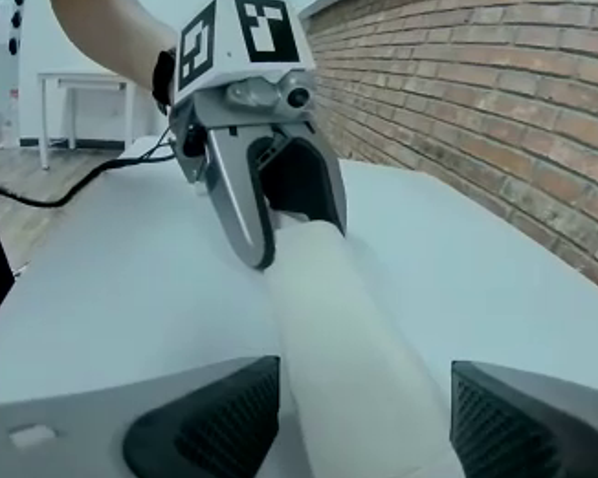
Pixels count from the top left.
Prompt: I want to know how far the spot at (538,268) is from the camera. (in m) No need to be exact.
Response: Around 0.28 m.

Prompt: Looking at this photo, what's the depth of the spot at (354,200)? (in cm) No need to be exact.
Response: Depth: 37 cm.

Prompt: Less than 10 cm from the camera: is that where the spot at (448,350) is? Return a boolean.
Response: false

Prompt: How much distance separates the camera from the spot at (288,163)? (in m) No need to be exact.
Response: Roughly 0.25 m.

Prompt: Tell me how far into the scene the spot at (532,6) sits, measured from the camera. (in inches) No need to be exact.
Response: Close to 14 in.

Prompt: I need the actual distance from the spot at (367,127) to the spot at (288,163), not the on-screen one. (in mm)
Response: Just about 998 mm.

